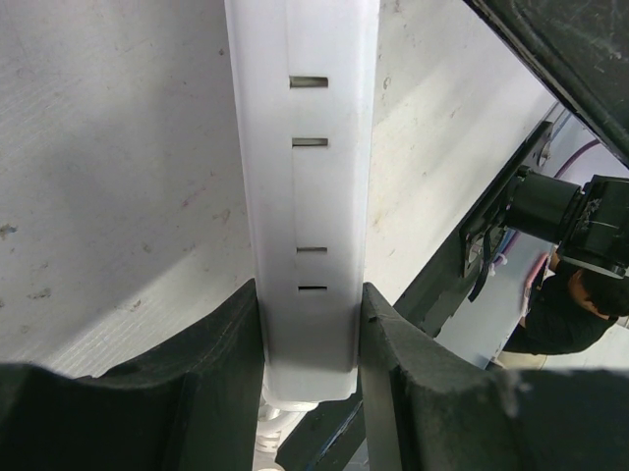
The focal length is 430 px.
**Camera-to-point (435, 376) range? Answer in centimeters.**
~6.9 cm

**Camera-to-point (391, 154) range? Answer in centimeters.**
~24.2 cm

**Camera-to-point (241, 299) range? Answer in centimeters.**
~12.2 cm

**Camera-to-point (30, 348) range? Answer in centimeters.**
~12.9 cm

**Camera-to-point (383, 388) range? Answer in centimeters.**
~7.6 cm

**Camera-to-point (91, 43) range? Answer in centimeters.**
~11.1 cm

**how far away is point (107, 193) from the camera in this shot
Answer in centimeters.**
~12.9 cm

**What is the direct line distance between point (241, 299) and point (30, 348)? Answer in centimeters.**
~6.7 cm

